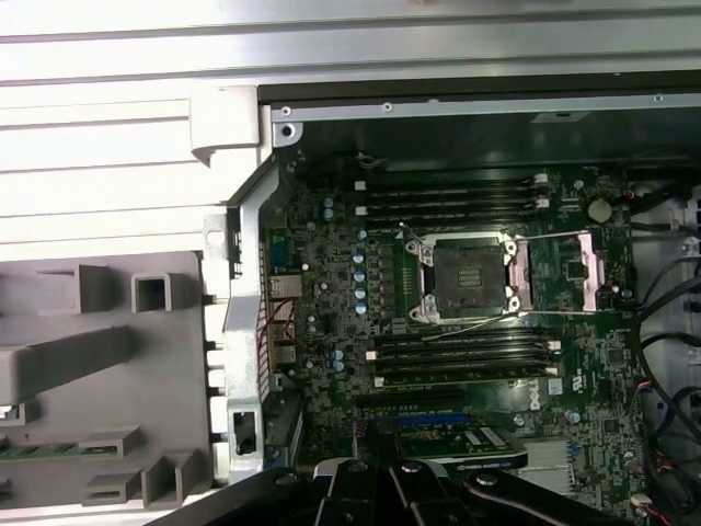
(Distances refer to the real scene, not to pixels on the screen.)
From point x=24, y=467, how far is point x=183, y=408? A rough figure will do.

14 centimetres

How much farther away does point x=21, y=269 sit than point x=496, y=143? A rough figure will do.

8 centimetres

I'm trying to tell which is farther from the camera, point x=328, y=140 or point x=487, y=507.

Point x=328, y=140

What's the depth to point x=183, y=408? A rough figure will do.

37 centimetres

the depth at point x=134, y=365? A rough figure will do.

37 centimetres

